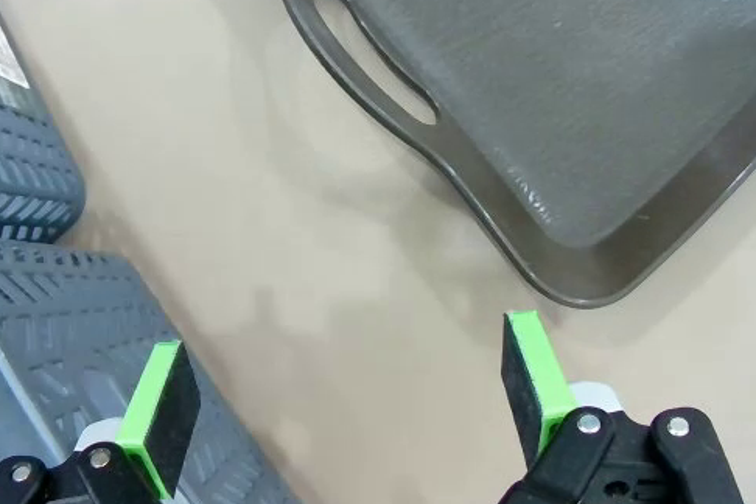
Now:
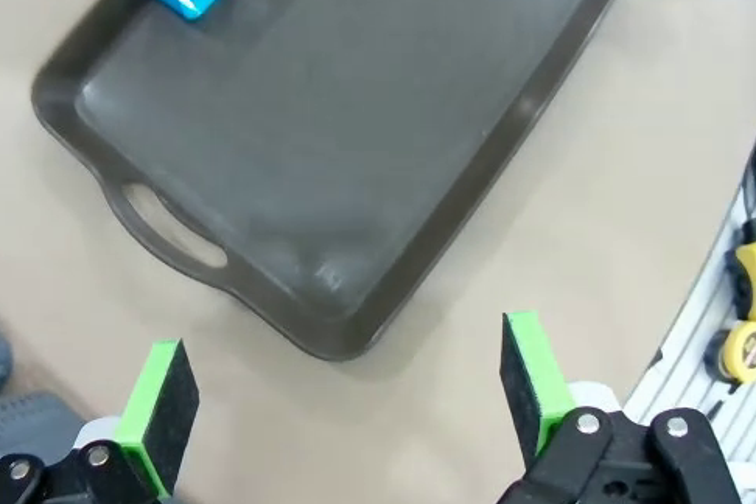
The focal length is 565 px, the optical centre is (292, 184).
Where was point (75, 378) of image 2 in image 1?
[163, 249]
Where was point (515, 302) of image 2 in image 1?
out of view
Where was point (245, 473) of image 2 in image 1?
[371, 444]
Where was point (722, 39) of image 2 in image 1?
out of view
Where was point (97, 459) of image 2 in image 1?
on the gripper
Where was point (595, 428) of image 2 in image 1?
on the gripper
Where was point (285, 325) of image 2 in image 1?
[508, 236]
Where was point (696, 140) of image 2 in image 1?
out of view
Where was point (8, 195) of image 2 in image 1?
out of view
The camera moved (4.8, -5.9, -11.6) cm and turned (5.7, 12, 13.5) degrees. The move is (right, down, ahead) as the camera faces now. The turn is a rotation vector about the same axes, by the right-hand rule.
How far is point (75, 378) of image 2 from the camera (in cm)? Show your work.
In image 1: (163, 249)
Lens distortion: too large to triangulate
Depth ≈ 36.0 cm
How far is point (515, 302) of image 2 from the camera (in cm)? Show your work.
In image 1: out of view, so can't triangulate
Depth ≈ 35.5 cm
